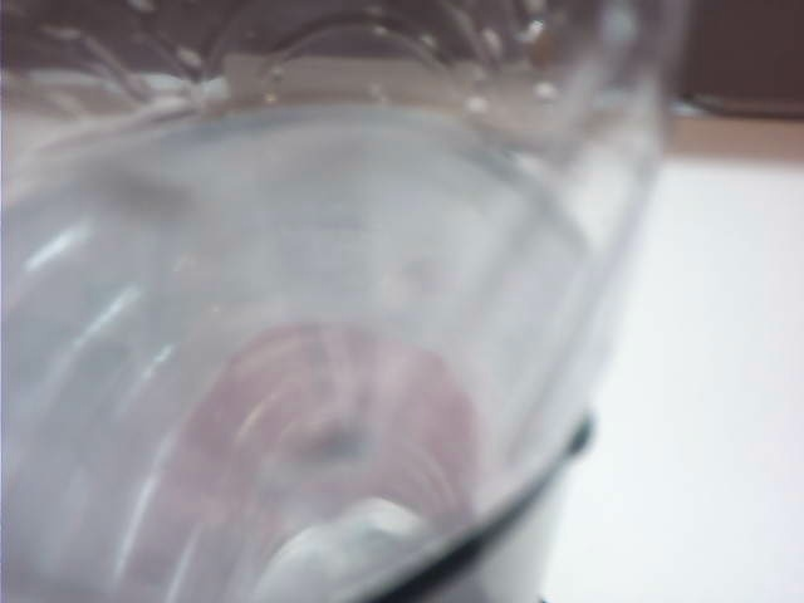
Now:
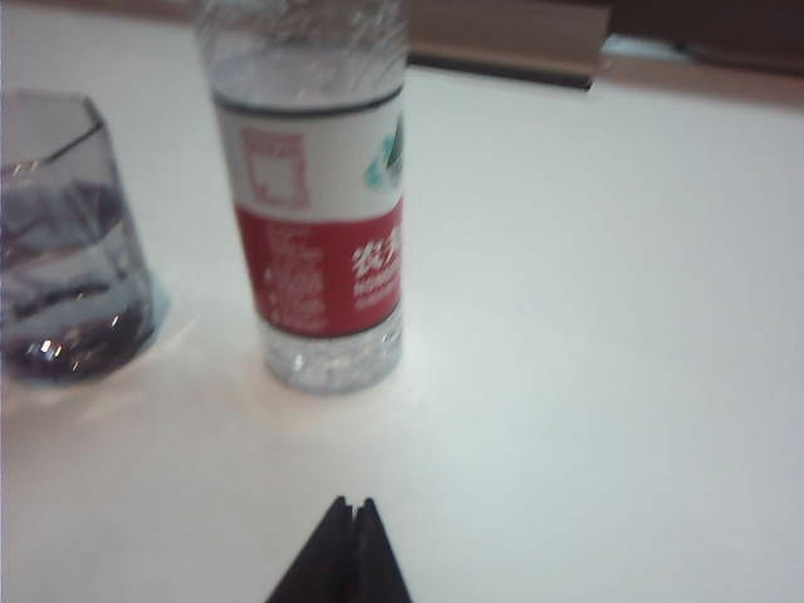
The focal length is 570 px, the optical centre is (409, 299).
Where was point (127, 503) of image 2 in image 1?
out of view
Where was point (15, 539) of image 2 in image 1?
out of view
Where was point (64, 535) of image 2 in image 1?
out of view
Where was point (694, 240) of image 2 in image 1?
out of view
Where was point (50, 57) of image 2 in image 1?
out of view
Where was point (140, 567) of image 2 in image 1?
out of view
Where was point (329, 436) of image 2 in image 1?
out of view
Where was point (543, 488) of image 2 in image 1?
out of view
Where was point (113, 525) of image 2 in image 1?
out of view
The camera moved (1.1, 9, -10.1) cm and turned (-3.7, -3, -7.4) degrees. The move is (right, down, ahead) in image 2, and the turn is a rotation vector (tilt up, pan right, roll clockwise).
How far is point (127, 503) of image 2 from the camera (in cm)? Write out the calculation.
Match in image 1: out of view, so can't triangulate
Estimated depth: about 20.2 cm
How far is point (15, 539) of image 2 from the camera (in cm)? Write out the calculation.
Match in image 1: out of view, so can't triangulate
Estimated depth: about 19.1 cm
